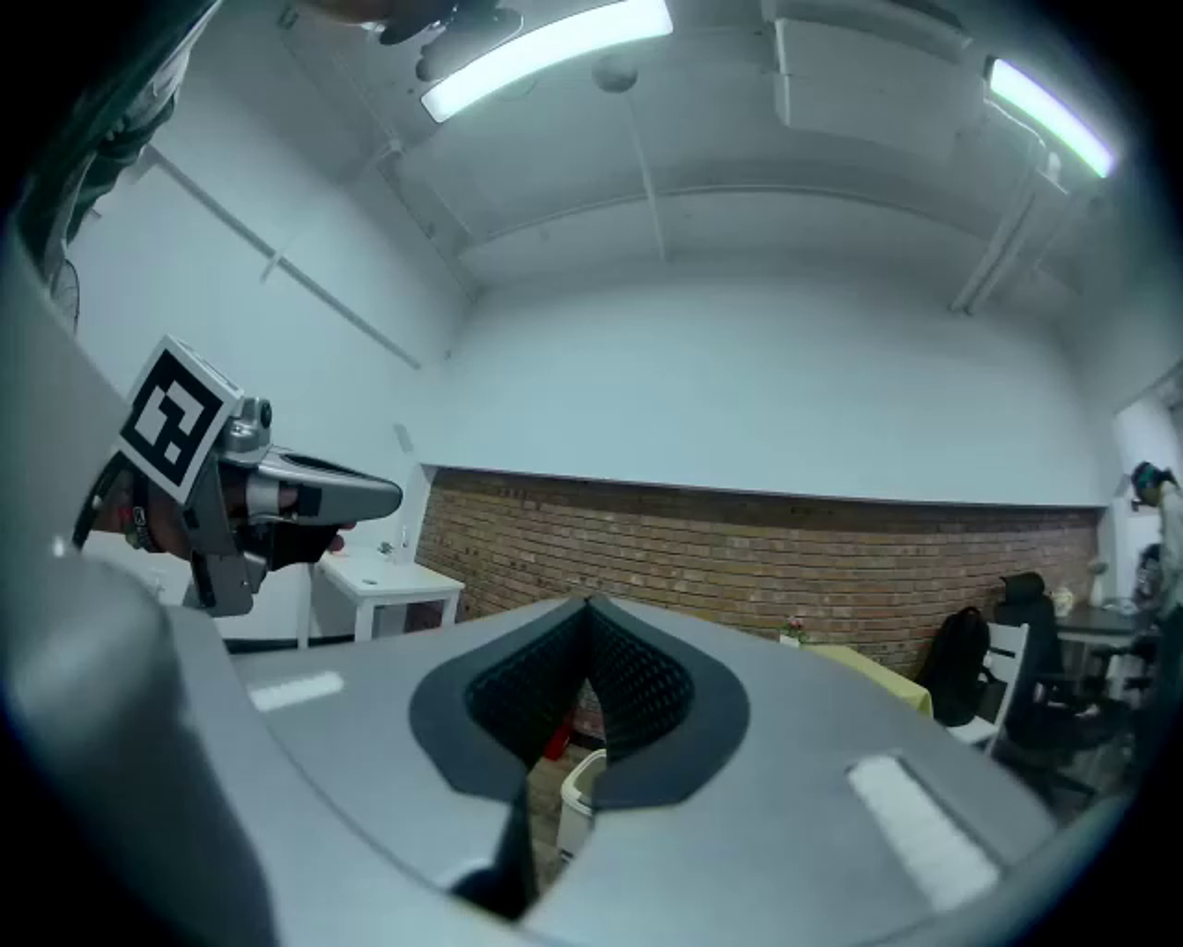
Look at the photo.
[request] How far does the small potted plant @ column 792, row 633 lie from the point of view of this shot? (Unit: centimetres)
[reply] 89.3 centimeters from the camera.
